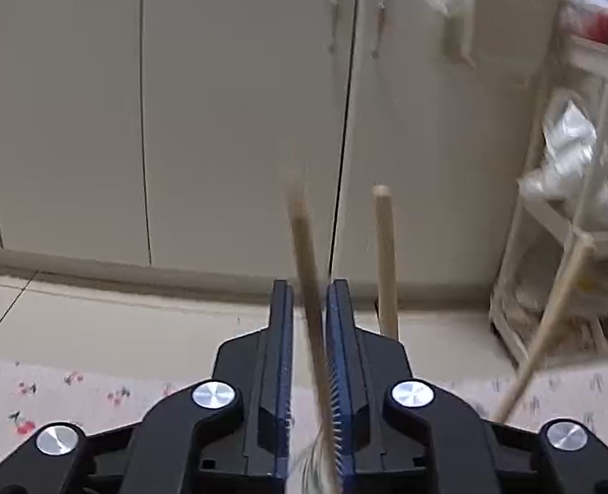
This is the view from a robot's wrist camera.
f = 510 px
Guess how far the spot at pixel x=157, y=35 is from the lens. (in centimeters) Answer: Around 80.0 cm.
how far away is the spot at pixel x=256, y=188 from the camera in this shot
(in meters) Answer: Around 0.953 m.
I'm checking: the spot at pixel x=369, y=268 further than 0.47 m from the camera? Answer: Yep.
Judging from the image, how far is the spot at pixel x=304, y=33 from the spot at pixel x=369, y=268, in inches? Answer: Around 19.4 in.
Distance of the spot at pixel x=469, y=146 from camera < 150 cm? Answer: Yep.
